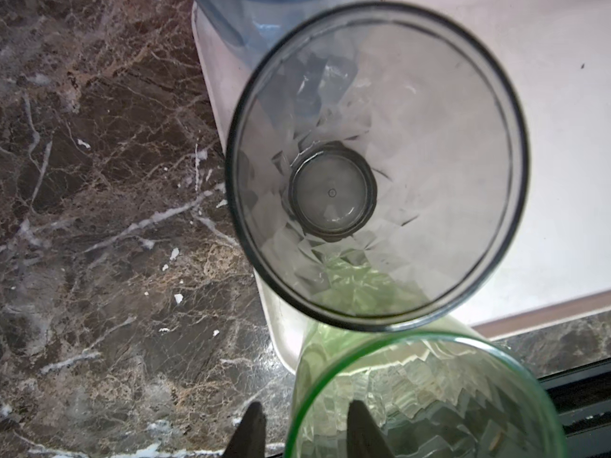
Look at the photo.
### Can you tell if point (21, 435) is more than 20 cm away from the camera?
yes

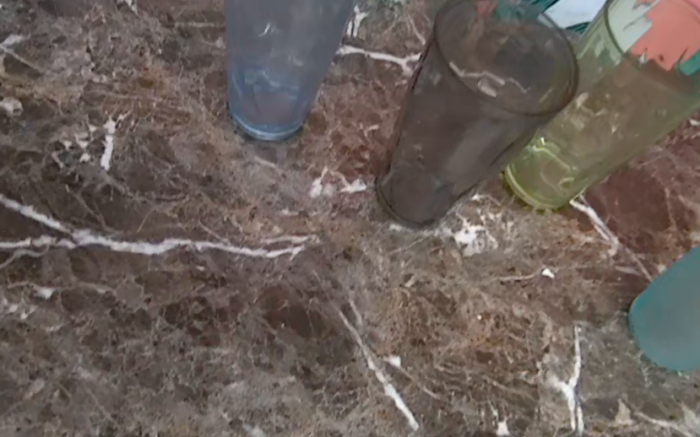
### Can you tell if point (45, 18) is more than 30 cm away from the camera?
yes

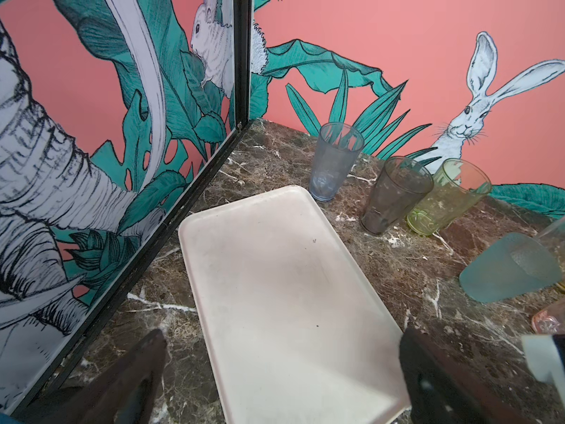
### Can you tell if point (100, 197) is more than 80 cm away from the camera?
no

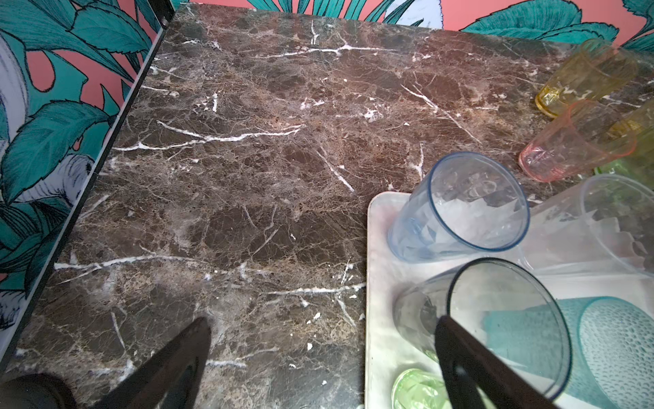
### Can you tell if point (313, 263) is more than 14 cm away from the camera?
yes

